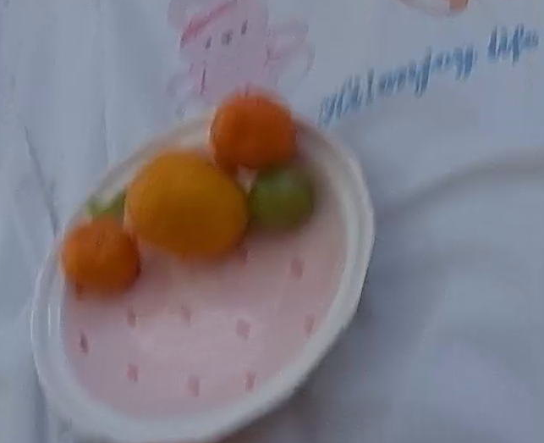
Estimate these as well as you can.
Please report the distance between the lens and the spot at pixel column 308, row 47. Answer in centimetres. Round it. Looks like 32 cm.
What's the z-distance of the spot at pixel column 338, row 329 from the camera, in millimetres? 202 mm or so.
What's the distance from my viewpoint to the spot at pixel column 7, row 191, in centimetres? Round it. Maybe 38 cm.
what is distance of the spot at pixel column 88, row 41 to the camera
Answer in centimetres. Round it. I'd estimate 43 cm.
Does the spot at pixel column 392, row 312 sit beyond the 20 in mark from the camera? No
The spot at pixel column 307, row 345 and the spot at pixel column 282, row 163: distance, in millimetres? 93 mm or so.
